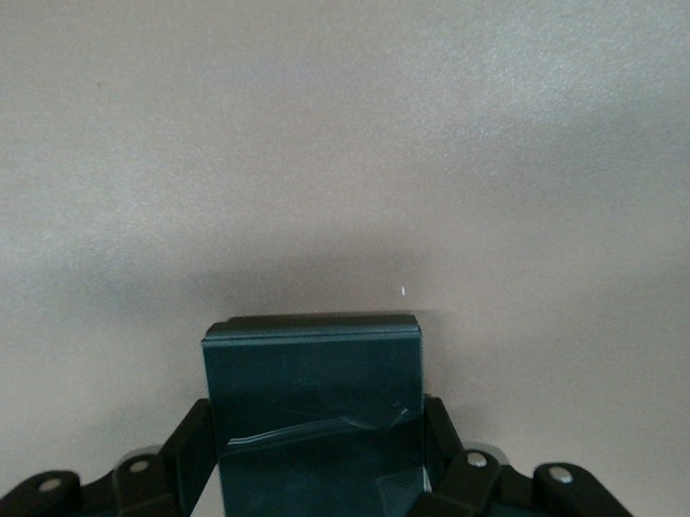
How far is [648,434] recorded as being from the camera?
0.152 meters

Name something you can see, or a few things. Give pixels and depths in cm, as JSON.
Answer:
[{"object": "black phone", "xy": [313, 378], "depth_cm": 13.4}]

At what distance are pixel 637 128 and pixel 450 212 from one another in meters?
0.065

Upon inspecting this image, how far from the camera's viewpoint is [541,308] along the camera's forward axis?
5.73 inches

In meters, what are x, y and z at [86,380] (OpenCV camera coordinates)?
(-0.100, 0.046, 0.159)

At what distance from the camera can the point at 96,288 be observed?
15.3 centimetres

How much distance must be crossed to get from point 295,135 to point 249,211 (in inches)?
1.20

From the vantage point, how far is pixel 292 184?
0.468ft

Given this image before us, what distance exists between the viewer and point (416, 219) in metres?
0.142

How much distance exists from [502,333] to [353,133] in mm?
87

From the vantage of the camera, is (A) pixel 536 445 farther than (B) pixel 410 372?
Yes

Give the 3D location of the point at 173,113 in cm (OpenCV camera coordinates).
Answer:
(-5.9, -5.0, 14.0)

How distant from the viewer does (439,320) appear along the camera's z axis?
5.84 inches

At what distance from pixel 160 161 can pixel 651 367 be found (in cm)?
18.8

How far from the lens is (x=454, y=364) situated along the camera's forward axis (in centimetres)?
15.1

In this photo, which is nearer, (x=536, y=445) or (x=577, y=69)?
(x=577, y=69)

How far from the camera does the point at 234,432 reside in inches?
5.45
